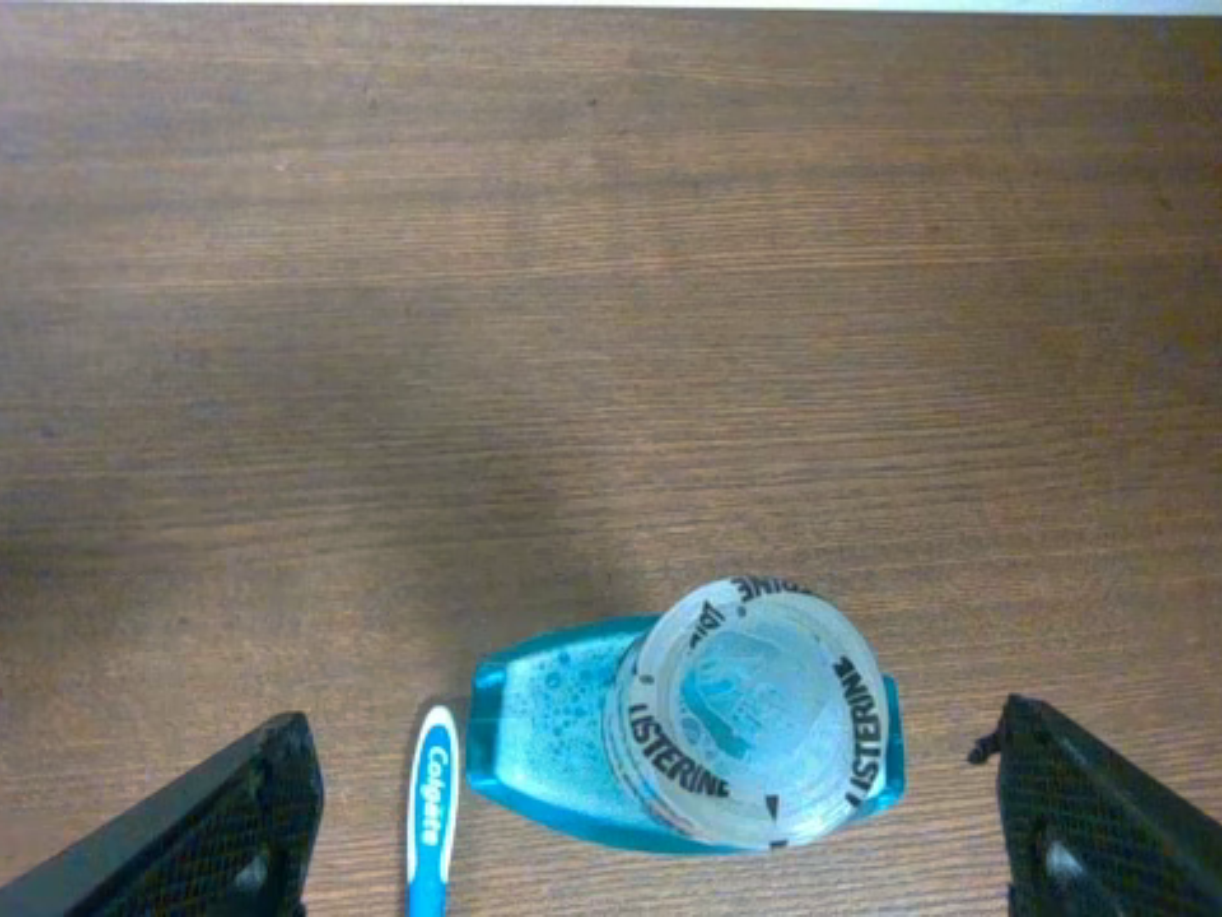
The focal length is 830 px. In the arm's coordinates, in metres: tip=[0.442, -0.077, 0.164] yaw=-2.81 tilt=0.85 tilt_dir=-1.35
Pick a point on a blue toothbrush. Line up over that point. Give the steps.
Blue toothbrush: pixel (434, 778)
Spot straight below the gripper: (615, 764)
Offset right in the picture: about -0.037 m
Offset up in the picture: about 0.004 m
Picture right, in the arm's axes = (cos(yaw), sin(yaw)) = (cos(-2.81), sin(-2.81)) = (-0.946, -0.326)
Picture up, in the arm's axes = (-sin(yaw), cos(yaw)) = (0.326, -0.946)
Move = offset right * picture right + offset up * picture up = -0.037 * (-0.946, -0.326) + 0.004 * (0.326, -0.946) = (0.036, 0.008) m
New position = tip + move = (0.442, -0.077) + (0.036, 0.008) = (0.478, -0.069) m
Distance to move = sqrt(0.036^2 + 0.008^2) = 0.037 m
Lined up already (within 0.02 m)? 0.037 >= 0.02, so no
